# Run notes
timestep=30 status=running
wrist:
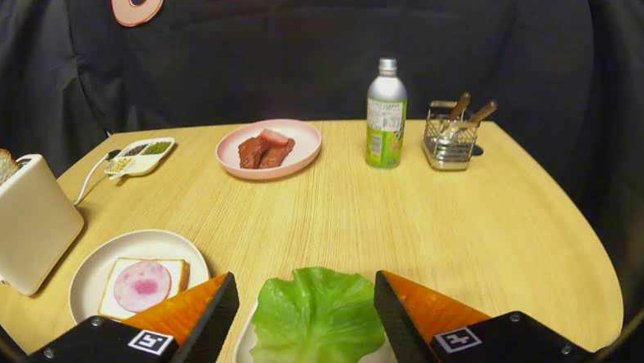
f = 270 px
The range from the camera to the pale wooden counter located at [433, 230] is 0.329 m.
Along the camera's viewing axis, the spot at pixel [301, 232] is 0.349 m out.
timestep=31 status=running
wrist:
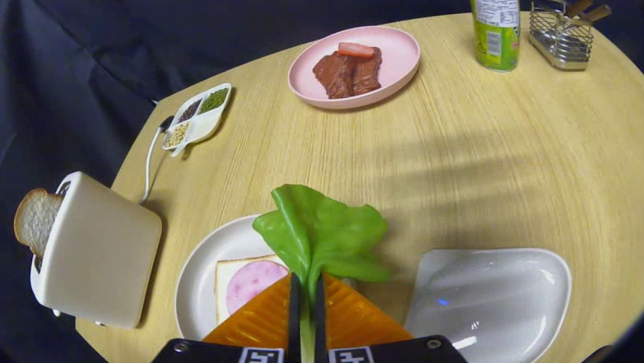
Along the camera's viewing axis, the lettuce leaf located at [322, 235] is 0.157 m out.
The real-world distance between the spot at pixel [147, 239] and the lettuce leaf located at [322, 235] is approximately 0.301 m.
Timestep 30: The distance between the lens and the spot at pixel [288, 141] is 0.521 m.
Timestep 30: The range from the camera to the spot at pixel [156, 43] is 0.631 m.
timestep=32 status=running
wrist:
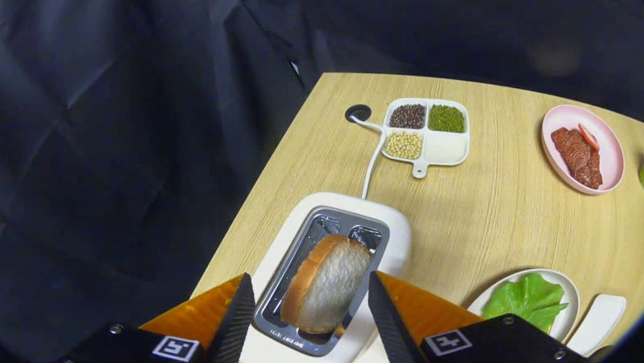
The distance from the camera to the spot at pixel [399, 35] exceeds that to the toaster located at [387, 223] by 0.373 m.
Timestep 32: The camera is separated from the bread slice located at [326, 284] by 0.175 m.
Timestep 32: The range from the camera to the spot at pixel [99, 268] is 0.500 m.
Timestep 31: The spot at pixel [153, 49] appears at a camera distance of 0.675 m.
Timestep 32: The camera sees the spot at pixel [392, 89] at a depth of 0.572 m.
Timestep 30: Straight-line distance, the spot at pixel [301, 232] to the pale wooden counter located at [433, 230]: 0.173 m.
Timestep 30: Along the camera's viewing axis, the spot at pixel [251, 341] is 0.210 m out.
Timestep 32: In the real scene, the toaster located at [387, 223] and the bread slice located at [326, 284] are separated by 0.085 m, point to point.
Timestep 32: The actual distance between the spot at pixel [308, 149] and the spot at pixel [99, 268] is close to 0.665 m.
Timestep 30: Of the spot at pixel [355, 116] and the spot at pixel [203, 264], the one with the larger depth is the spot at pixel [355, 116].
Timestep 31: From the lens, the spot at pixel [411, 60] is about 0.334 m away.
